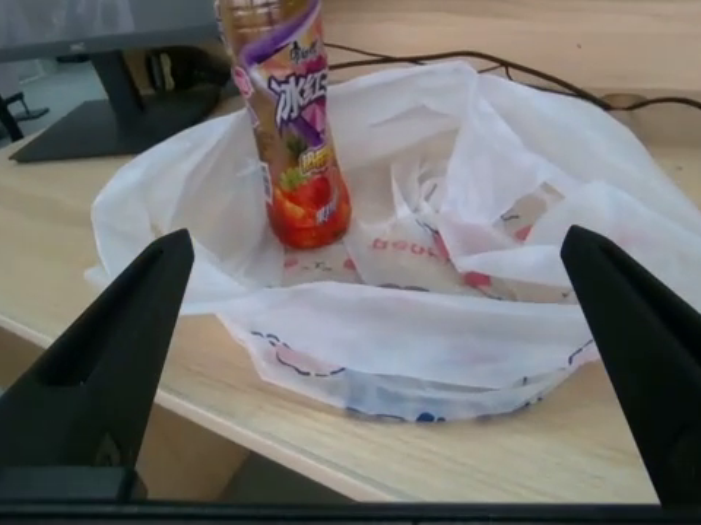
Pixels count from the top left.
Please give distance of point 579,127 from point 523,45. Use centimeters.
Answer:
27.4
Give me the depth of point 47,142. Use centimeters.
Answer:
60.4
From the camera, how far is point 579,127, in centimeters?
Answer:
31.2
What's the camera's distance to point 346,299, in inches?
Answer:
9.5
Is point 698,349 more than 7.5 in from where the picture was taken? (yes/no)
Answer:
No.
